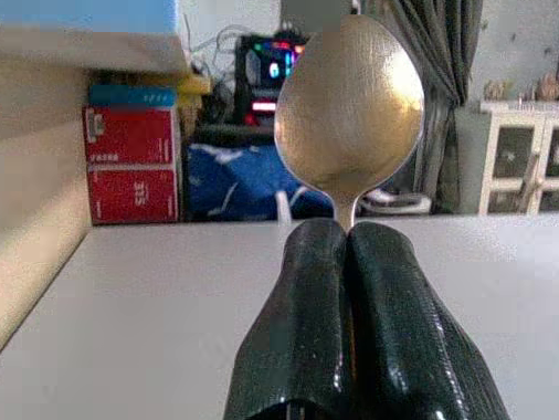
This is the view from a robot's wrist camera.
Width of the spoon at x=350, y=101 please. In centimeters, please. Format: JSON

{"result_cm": 4.2}

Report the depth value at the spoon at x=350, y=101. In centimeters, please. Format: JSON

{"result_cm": 12.8}

